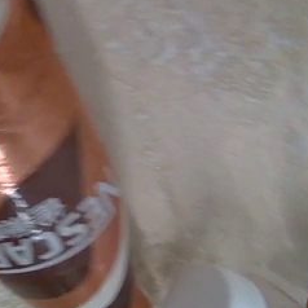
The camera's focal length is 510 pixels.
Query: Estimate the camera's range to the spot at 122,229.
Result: About 16.4 cm.
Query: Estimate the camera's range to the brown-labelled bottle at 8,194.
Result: About 12.9 cm.
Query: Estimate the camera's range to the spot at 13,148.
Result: About 12.5 cm.
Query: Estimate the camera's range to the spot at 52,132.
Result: About 13.2 cm.
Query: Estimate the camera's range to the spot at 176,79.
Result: About 20.9 cm.
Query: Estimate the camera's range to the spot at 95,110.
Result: About 19.8 cm.
